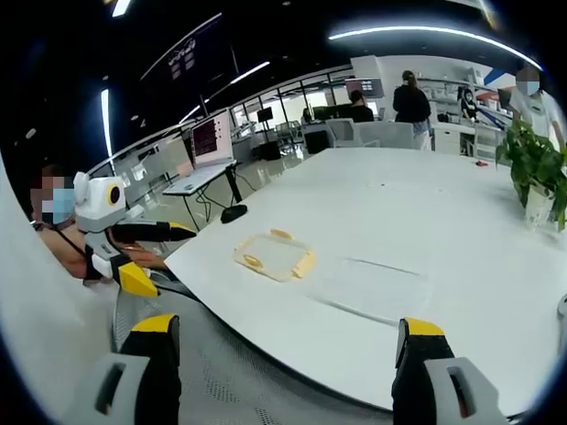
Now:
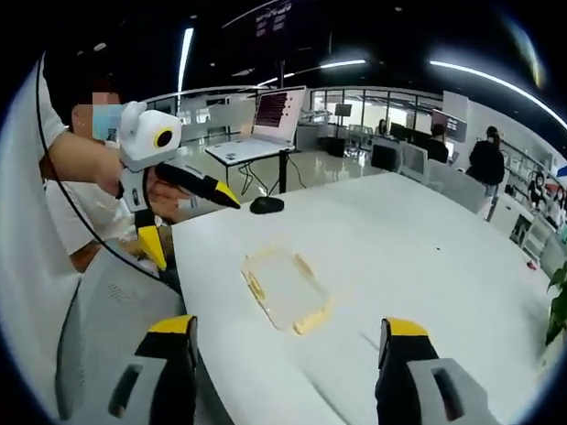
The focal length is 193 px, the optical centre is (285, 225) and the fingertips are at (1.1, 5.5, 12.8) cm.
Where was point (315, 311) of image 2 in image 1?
[302, 256]
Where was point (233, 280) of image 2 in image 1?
[230, 268]
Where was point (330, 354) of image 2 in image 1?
[330, 280]
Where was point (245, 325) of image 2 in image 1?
[254, 290]
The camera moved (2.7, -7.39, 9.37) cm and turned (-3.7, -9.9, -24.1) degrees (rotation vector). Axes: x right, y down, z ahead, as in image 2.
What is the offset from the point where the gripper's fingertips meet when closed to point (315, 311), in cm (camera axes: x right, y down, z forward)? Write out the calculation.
In image 1: (302, 256)
Lens distortion: too large to triangulate
Depth ≈ 29.1 cm
Right of the camera ≈ 4.9 cm
Down from the camera ≈ 13.9 cm
Offset = (right, down, depth) − fingertips = (4.9, 13.9, 29.1) − (1.1, 5.5, 12.8) = (3.8, 8.4, 16.3) cm
If I closed now, would that point be between the fingertips? no
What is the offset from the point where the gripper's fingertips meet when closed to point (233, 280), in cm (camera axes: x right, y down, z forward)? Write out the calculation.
In image 1: (230, 268)
Lens distortion: small
Without the rotation = (230, 268) rotated by (3.7, 9.9, 24.1) degrees = (255, 236)
Parallax in y = 236 − 280 = -44 px
Pixels from centre = 236 − 225 = 11 px
Depth = (focal length × move down − pixels from centre × move ahead) / parallax = (193 × (-7.39) − 11 × 9.37) / (-44) = (-1426.27 − 103.07) / (-44) = -1529.34 / (-44) = 34.8 cm
Right of the camera ≈ -10.0 cm
Down from the camera ≈ 10.4 cm
Offset = (right, down, depth) − fingertips = (-10.0, 10.4, 34.8) − (1.1, 5.5, 12.8) = (-11.1, 4.9, 22.0) cm
If I closed now, would that point be between the fingertips? no
